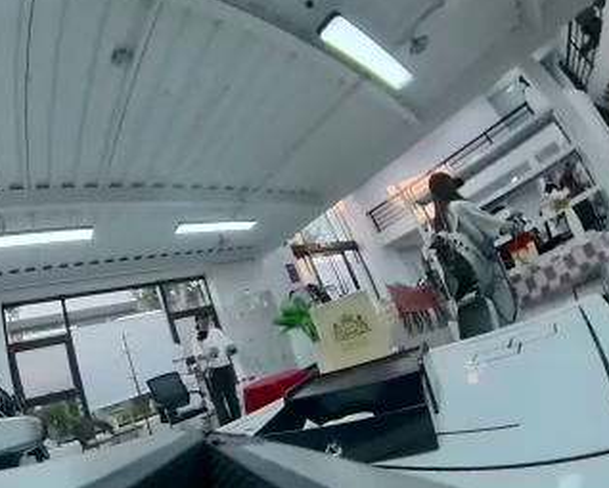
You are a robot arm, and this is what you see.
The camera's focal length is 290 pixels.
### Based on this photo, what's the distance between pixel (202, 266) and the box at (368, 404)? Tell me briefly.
Around 4.66 m.

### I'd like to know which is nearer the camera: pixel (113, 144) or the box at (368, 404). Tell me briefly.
The box at (368, 404) is nearer the lens.

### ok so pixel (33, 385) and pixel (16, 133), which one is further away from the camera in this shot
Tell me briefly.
Farther: pixel (33, 385)

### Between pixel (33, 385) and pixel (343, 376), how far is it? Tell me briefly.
Close to 4.36 m.

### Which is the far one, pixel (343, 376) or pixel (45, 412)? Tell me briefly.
It's pixel (45, 412).

